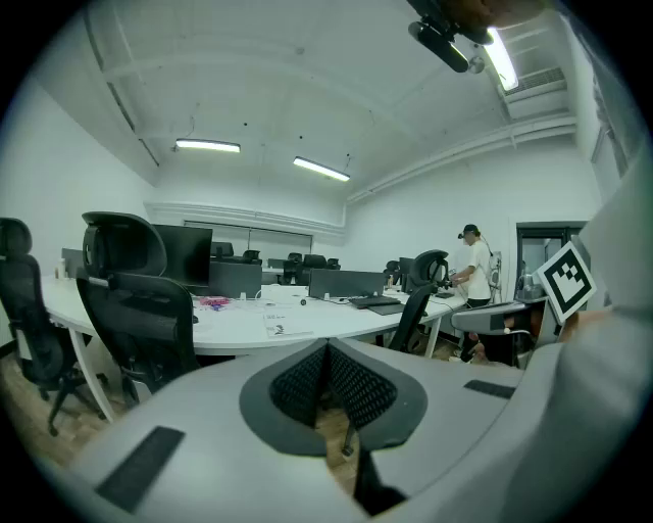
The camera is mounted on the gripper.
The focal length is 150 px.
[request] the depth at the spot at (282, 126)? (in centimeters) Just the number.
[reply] 220
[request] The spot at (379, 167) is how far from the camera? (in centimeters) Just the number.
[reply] 311
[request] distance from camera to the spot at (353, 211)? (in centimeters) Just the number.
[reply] 422
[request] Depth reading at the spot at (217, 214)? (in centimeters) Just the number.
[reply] 306
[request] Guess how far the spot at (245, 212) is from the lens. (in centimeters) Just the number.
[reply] 321
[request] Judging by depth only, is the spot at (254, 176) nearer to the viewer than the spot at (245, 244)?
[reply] Yes
